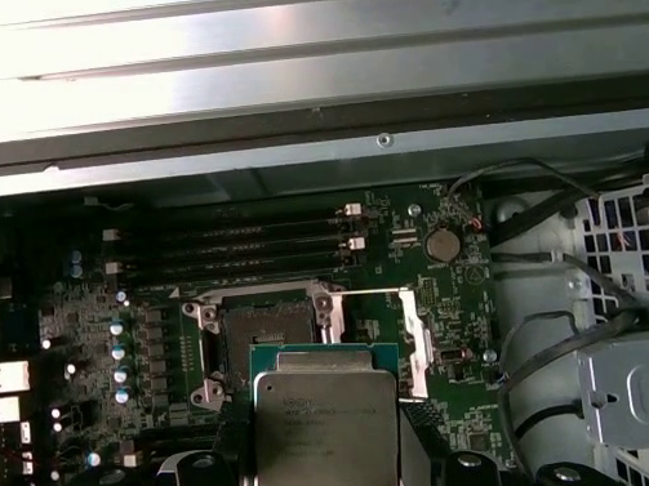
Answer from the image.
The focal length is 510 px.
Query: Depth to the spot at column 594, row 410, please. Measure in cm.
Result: 24.2cm
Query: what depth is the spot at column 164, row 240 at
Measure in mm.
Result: 317mm
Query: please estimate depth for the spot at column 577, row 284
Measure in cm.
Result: 33.6cm
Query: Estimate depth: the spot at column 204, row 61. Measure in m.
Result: 0.322m
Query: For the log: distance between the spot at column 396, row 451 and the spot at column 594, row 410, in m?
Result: 0.138m
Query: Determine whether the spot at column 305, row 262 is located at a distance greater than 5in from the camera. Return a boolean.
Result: True
